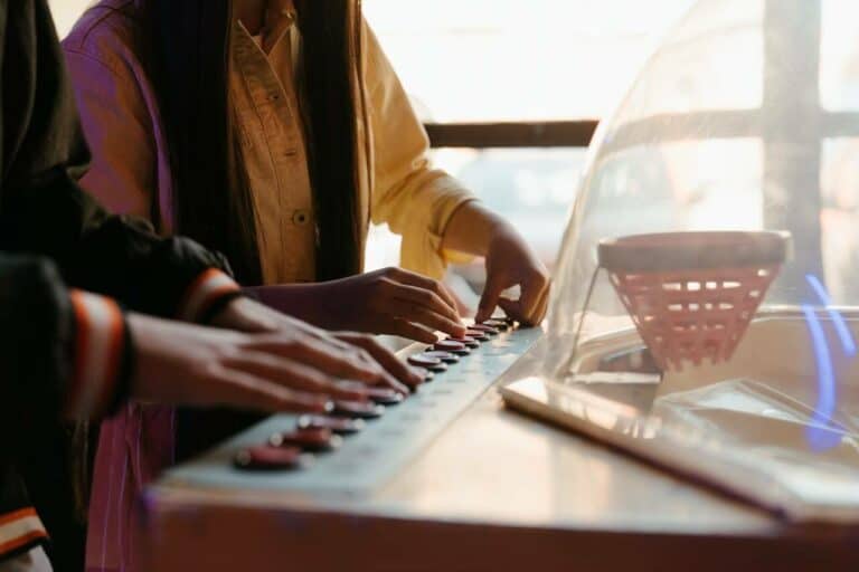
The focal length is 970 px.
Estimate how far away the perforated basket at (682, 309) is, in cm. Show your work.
Endpoints: (596, 251), (790, 251)
True size ≈ 13.4 cm
Size in pixels = 790 − 596 = 194 px
Distance from the camera = focal length × true size / size in pixels = 970 × 13.4 / 194 = 67.0 cm
